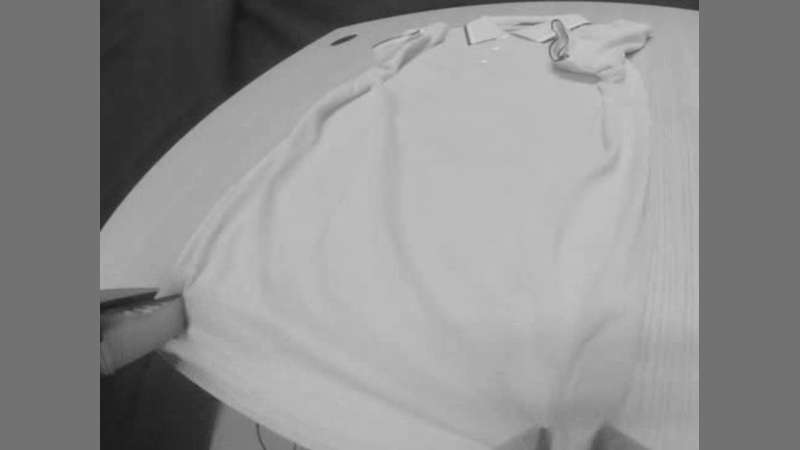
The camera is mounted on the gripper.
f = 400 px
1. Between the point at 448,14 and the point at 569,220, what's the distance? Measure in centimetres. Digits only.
63.7
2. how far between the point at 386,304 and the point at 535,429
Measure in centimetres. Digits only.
10.3
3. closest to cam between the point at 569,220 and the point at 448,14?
point at 569,220
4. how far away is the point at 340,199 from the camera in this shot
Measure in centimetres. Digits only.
27.5
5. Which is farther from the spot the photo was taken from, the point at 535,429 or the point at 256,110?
point at 256,110
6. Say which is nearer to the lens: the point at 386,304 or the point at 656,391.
point at 656,391
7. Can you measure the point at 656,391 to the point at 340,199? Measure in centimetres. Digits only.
23.2
